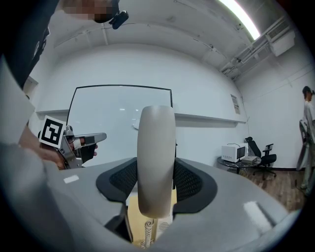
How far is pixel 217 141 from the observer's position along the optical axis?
1.24m

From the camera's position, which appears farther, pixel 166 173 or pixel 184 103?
pixel 184 103

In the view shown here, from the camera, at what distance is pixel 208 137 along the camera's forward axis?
1.20 meters

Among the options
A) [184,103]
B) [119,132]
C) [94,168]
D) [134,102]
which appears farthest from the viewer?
[184,103]

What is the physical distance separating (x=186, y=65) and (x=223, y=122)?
5.000 ft

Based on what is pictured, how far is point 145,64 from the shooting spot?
3.425 ft

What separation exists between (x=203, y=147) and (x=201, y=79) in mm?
1362

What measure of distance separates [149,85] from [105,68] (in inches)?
30.29

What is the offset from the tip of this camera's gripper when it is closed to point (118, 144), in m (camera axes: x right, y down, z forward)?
(-0.345, 0.123, 0.512)

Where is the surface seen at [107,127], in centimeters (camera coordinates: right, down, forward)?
(-46.5, 3.0, 62.1)

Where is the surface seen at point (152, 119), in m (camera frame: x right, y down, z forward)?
(-0.007, -0.006, 0.090)

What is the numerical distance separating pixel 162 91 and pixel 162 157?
84.5 cm

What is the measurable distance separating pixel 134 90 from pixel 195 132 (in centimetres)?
109.4

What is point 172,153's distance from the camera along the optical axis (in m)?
0.09

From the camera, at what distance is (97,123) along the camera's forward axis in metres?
0.60

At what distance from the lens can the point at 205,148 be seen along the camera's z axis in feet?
3.77

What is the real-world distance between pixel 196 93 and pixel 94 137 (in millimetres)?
1411

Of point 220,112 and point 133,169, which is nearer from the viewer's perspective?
point 133,169

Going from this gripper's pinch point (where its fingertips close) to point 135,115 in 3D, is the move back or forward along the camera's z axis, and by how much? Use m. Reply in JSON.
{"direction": "forward", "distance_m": 0.591}

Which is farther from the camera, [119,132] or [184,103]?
[184,103]

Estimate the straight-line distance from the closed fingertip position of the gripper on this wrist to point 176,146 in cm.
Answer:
100.6

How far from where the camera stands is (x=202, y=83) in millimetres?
1263

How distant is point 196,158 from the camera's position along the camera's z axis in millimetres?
1077

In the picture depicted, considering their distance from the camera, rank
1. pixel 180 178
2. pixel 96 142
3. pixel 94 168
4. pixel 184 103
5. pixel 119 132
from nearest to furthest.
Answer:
pixel 94 168 → pixel 180 178 → pixel 96 142 → pixel 119 132 → pixel 184 103

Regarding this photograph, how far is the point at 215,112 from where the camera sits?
1170 millimetres

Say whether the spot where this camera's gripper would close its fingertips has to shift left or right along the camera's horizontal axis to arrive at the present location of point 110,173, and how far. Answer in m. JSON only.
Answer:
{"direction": "left", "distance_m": 0.032}

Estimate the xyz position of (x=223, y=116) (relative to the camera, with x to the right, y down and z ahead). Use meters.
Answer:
(1.345, -0.166, 1.224)
